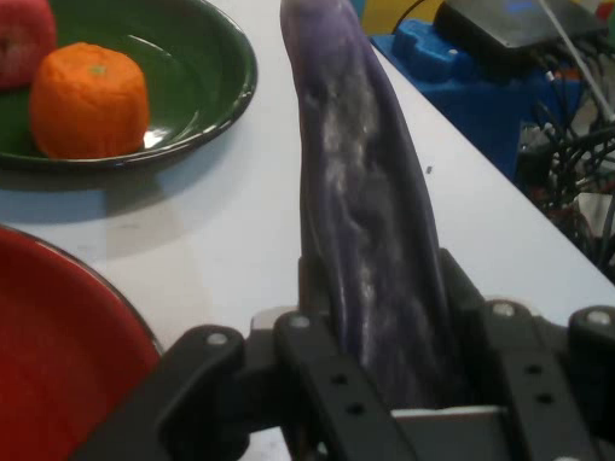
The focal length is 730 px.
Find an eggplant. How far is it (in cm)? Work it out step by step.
Position in the image: (369, 220)
Edge pixels: (303, 192), (421, 169)
Size in the image = √((421 - 303)² + (192 - 169)²) = 120 px
Actual size ≈ 3.0 cm
Distance = focal length · actual size / size in the image = 730 · 3.0 / 120 = 18.2 cm
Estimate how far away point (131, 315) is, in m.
0.283
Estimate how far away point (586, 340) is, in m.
0.141
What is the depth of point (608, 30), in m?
1.041
